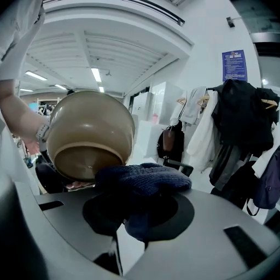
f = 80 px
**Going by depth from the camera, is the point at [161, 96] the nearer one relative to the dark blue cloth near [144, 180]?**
No.

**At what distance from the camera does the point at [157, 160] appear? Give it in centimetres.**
123.0 centimetres.

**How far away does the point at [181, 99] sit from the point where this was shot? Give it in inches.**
32.0 inches.

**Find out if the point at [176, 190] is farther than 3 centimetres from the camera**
Yes.

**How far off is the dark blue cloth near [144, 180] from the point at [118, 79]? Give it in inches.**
159.4 inches.

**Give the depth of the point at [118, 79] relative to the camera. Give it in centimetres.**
300.4 centimetres.

